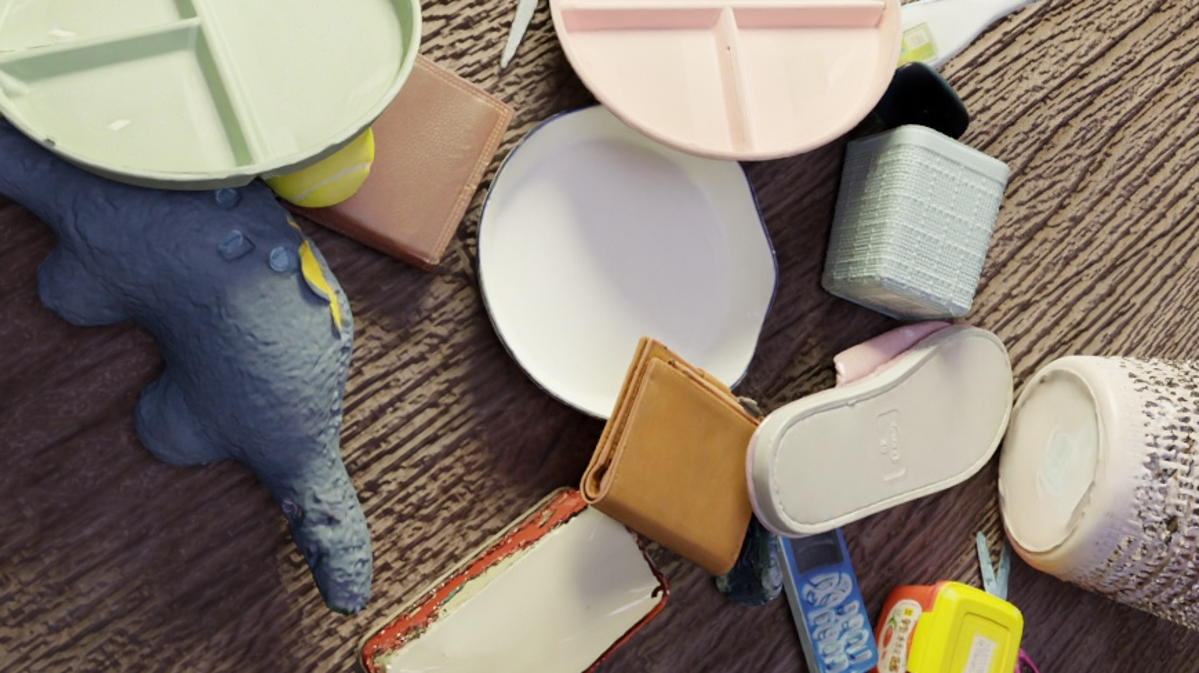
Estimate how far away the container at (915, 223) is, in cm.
87.9
